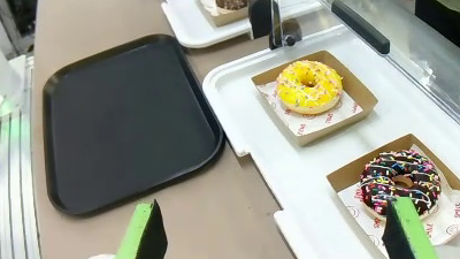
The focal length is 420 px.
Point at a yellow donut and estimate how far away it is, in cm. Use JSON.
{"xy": [308, 86], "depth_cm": 58.3}
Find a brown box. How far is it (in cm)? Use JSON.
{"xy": [354, 89], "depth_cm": 58.4}
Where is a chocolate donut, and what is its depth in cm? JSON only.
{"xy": [406, 173], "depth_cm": 45.5}
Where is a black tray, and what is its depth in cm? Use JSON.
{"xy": [132, 126], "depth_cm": 58.0}
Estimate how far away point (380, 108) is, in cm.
56.3
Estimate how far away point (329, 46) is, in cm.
68.6
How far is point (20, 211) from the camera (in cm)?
58.4
